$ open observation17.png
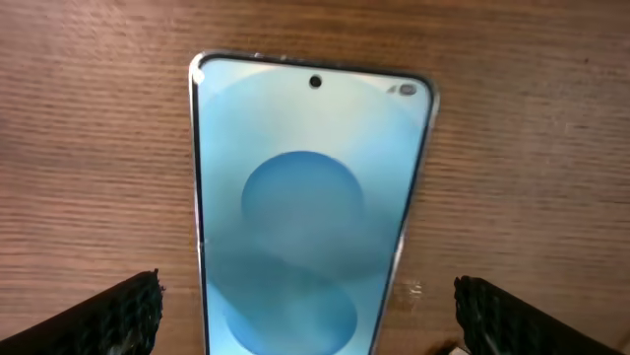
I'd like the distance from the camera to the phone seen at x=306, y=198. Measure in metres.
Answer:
0.108
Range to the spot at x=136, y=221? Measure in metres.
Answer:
0.117
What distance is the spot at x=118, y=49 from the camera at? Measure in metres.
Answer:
0.095
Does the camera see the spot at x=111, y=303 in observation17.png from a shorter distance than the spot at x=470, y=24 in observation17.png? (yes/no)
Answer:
yes
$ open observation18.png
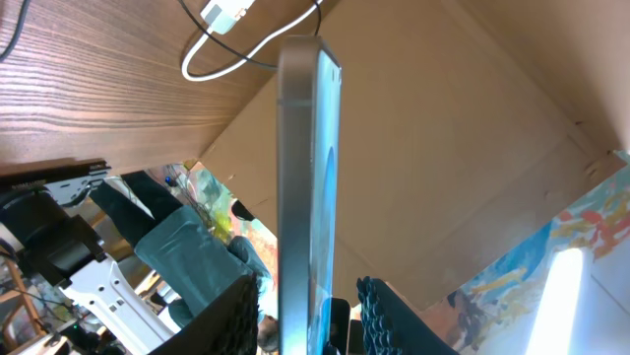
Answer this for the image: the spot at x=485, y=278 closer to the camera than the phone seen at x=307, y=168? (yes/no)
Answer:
no
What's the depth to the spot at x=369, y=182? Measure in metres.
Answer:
0.858
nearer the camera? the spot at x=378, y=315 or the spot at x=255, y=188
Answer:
spot at x=378, y=315
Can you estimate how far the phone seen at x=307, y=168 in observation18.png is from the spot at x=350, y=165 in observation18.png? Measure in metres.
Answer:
0.798
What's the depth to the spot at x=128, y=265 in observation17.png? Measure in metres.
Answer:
0.125
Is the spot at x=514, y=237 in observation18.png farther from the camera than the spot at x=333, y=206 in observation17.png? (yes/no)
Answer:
yes
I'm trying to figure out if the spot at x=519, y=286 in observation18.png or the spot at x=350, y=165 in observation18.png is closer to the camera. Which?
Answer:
spot at x=350, y=165 in observation18.png
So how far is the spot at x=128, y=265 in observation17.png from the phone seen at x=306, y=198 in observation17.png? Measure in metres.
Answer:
0.078
